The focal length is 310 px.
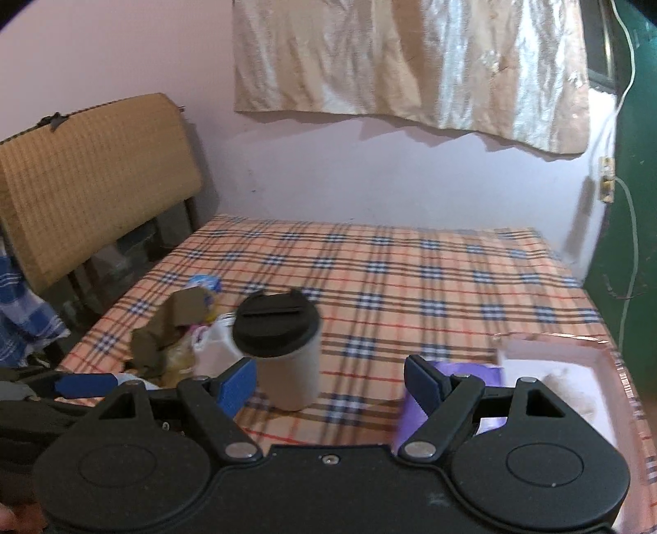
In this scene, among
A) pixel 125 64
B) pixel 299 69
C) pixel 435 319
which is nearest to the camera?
pixel 435 319

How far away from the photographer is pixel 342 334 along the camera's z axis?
1.320ft

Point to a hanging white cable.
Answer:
(634, 233)

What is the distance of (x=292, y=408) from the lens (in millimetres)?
304

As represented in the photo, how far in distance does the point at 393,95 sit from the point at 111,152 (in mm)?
883

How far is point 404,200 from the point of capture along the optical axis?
1022 mm

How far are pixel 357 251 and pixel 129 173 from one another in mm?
750

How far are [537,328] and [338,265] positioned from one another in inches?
13.79

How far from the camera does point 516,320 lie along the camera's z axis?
1.290 feet

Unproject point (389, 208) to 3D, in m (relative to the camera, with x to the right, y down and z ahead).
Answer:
(0.205, -0.285, 1.054)

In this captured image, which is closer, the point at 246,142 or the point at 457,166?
the point at 457,166

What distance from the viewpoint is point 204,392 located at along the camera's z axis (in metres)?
0.080

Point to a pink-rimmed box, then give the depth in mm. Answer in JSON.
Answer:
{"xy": [550, 341], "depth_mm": 321}

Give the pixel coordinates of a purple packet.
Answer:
(489, 376)

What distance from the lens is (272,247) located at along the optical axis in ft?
2.000

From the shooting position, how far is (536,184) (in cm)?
83.8

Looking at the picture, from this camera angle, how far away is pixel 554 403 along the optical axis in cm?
6.5

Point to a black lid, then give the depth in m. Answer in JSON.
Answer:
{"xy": [281, 350], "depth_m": 0.243}

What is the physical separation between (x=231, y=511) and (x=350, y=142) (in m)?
1.064

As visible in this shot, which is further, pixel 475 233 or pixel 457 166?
pixel 457 166

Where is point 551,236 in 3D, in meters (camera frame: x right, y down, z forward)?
(0.817, -0.195, 0.913)
